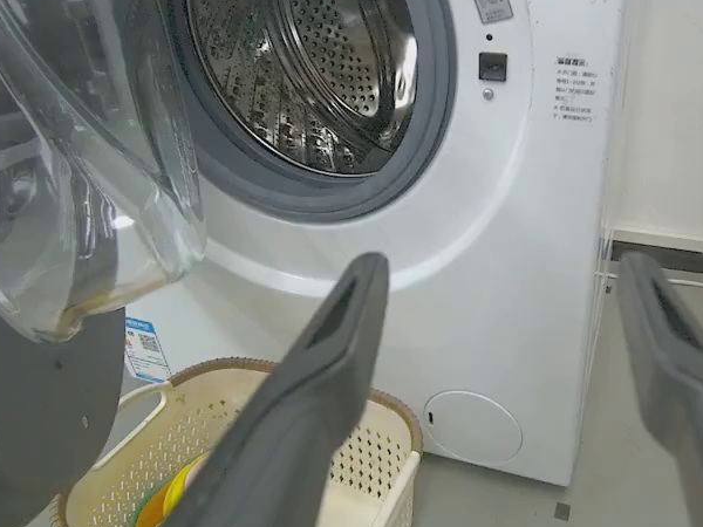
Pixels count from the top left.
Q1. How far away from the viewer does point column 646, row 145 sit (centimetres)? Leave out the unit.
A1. 88.1

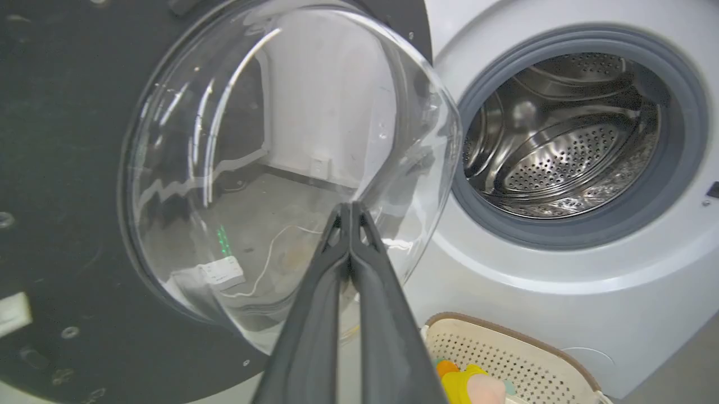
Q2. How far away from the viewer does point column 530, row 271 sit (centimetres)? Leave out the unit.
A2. 48.9

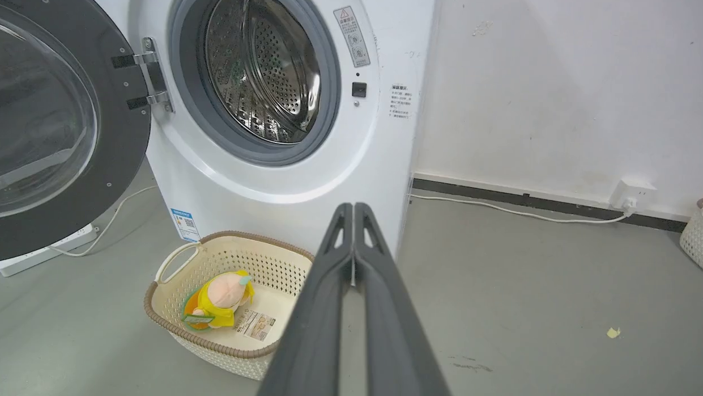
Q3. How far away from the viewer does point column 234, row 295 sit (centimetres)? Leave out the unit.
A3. 52.8

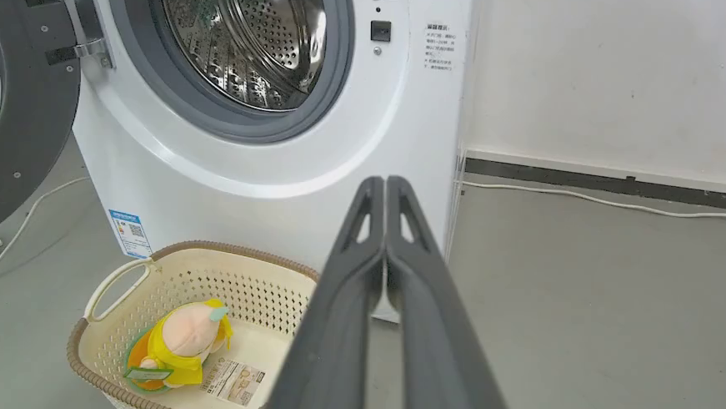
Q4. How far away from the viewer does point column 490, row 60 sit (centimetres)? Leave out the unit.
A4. 90.1

